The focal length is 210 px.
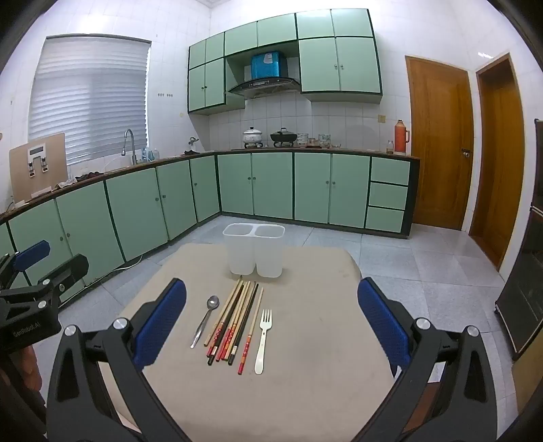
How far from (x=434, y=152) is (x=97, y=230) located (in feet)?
10.746

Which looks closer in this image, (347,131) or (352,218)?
(352,218)

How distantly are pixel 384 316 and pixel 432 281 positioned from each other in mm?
1556

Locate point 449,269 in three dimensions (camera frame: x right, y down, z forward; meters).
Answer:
(1.442, 0.380, 1.210)

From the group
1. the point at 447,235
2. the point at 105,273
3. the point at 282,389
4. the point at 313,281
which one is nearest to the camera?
the point at 282,389

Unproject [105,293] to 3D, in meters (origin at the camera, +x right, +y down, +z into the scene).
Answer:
(-1.207, 0.507, 1.073)

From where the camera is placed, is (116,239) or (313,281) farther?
(116,239)

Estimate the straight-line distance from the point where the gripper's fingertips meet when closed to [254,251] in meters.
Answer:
0.396

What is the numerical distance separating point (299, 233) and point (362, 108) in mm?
1557

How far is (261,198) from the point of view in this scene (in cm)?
223.4

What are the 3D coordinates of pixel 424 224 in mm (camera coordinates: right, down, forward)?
(1836, 26, 2038)

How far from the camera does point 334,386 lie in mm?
243

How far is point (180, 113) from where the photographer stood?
7.290 feet

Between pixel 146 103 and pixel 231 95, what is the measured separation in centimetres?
102.4

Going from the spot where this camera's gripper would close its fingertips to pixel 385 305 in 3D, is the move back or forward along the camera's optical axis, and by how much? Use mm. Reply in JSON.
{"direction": "back", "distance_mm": 46}

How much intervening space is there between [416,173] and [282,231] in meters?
1.636

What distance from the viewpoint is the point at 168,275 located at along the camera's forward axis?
1.762 feet

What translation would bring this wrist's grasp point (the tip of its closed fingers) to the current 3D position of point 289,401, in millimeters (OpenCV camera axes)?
(24, 230, 98)

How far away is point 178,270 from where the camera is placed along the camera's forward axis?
564 millimetres

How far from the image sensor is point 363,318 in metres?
0.378

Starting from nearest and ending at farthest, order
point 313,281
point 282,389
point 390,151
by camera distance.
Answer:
1. point 282,389
2. point 313,281
3. point 390,151

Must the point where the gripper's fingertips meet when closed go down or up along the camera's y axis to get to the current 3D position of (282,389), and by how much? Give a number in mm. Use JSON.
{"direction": "down", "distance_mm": 222}

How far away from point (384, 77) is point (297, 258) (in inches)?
91.56

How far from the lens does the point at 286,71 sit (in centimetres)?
200.8

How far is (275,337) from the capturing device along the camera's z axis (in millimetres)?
353

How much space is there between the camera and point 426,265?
1.320m

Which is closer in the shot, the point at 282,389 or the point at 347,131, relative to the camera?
the point at 282,389
